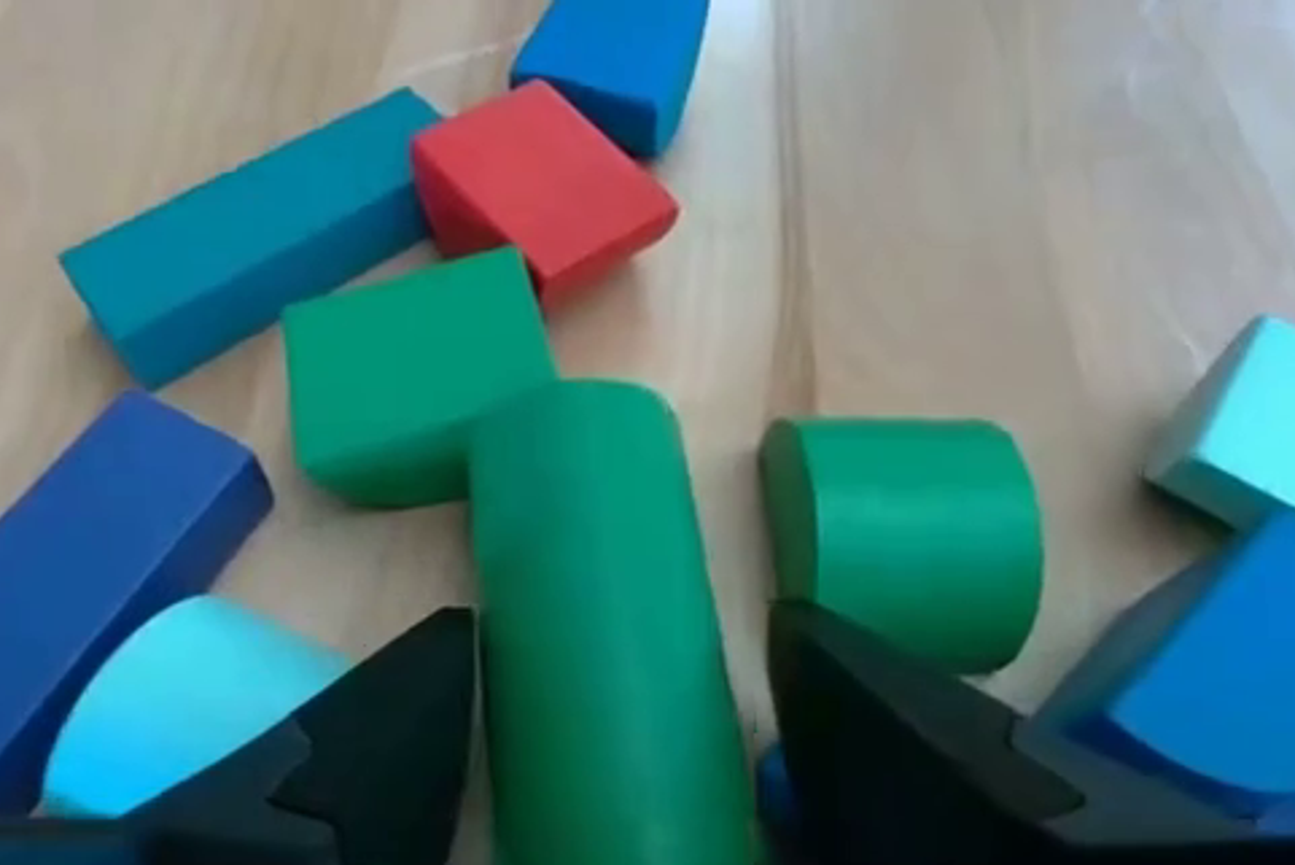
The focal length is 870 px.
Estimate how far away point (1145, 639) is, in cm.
9.8
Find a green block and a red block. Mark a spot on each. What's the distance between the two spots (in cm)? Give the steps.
Green block: at (415, 348), depth ≈ 11.9 cm
Red block: at (534, 187), depth ≈ 13.2 cm
Gap across the image ≈ 3.1 cm
Depth gap = 13.2 − 11.9 = 1.3 cm
Total distance = √(gap across the image² + depth gap²) = √(3.1² + 1.3²) = 3.4 cm
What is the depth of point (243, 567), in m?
0.12
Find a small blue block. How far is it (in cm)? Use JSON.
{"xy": [612, 49], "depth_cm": 15.0}
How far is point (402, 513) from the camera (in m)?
0.12
